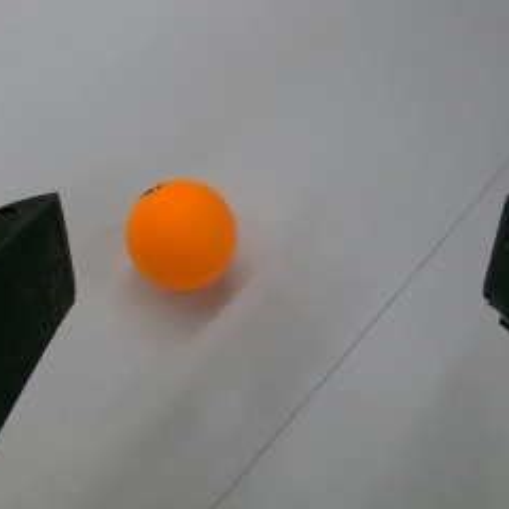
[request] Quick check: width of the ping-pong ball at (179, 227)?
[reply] 38 millimetres
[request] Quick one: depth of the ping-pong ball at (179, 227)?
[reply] 151 millimetres
